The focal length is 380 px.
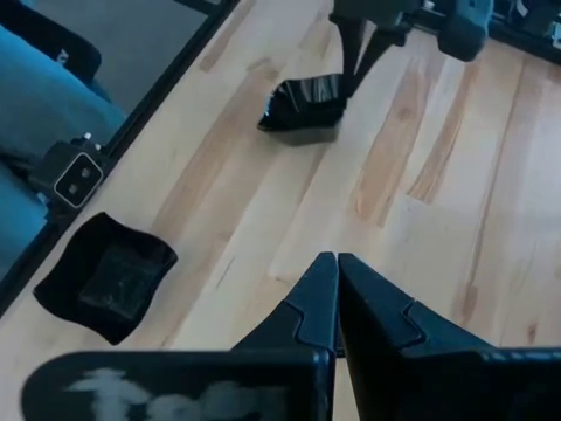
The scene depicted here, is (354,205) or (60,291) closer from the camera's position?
(60,291)

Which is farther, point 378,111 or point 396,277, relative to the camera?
point 378,111

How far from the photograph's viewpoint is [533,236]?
15.27 inches

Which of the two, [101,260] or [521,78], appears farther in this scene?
[521,78]

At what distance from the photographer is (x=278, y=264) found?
1.202 feet

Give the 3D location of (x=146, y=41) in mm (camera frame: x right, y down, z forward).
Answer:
(-159, -202, 464)

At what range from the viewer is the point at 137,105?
428 millimetres

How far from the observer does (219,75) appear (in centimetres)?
44.9

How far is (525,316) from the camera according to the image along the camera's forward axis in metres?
0.356

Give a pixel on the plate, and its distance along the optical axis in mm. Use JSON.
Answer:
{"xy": [305, 104], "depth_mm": 397}

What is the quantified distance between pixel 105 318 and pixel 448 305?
306 millimetres

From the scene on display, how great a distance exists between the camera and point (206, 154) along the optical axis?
0.408 metres

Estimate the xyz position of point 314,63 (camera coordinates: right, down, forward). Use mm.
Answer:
(43, -180, 463)

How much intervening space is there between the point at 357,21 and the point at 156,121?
0.233m

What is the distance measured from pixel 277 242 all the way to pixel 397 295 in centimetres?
30.0

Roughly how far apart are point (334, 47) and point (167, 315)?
0.367m

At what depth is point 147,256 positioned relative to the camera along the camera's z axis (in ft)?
1.127

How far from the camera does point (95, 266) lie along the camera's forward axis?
349 millimetres
